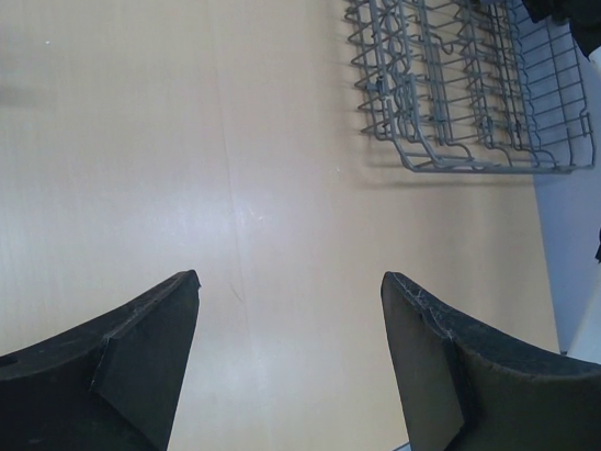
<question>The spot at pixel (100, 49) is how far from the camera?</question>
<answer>0.361 m</answer>
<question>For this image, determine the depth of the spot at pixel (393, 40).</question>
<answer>0.581 m</answer>
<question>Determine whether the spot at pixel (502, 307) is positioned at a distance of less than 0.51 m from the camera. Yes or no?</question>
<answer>no</answer>
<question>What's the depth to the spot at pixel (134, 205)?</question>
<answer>0.361 m</answer>
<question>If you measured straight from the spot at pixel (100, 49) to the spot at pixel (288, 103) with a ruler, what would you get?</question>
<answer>0.189 m</answer>
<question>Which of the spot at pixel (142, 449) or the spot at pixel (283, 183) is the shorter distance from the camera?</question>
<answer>the spot at pixel (142, 449)</answer>
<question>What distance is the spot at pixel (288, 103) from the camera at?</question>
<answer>0.467 m</answer>
